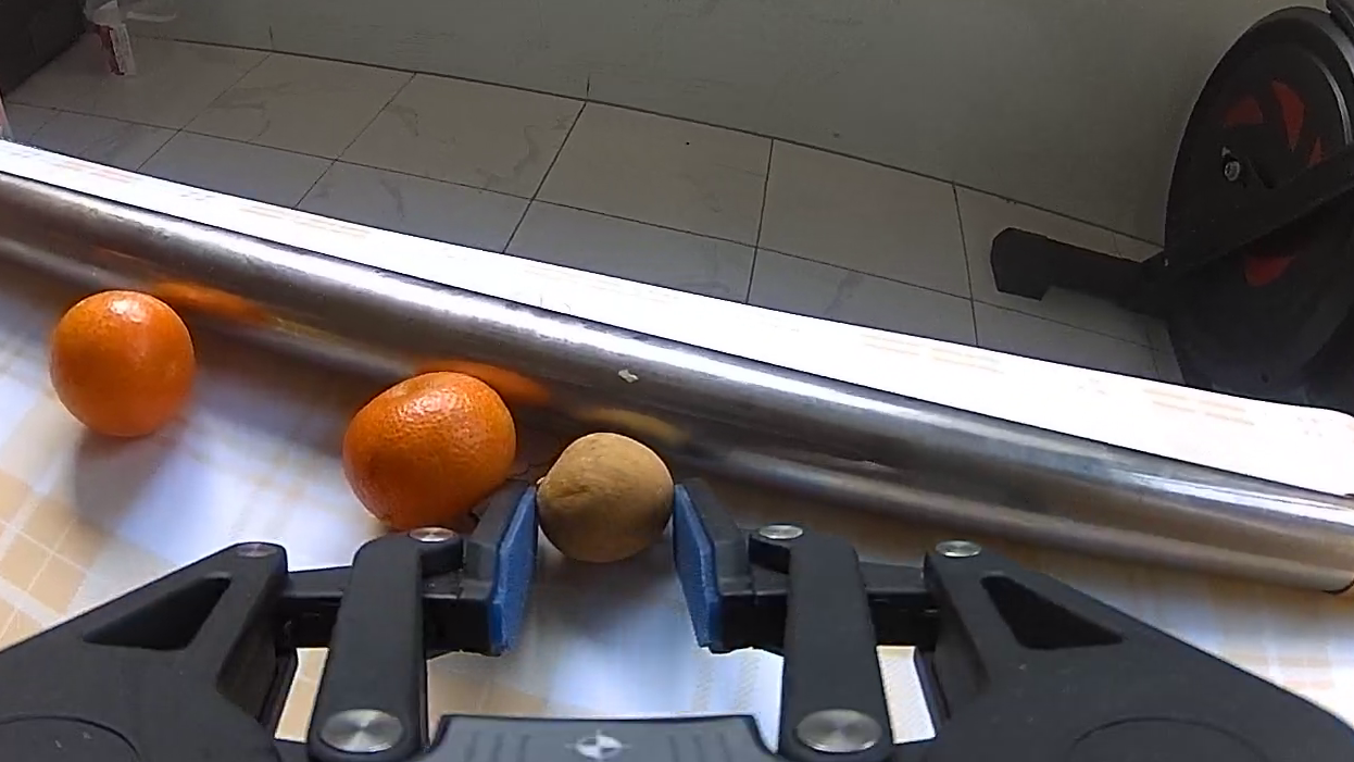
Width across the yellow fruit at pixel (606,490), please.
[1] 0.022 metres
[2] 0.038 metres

1

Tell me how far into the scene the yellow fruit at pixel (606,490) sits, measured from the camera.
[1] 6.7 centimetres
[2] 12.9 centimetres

2

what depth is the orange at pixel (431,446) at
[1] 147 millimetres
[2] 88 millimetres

1

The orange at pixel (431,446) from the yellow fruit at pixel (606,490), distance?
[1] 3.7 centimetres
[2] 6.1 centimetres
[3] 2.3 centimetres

1

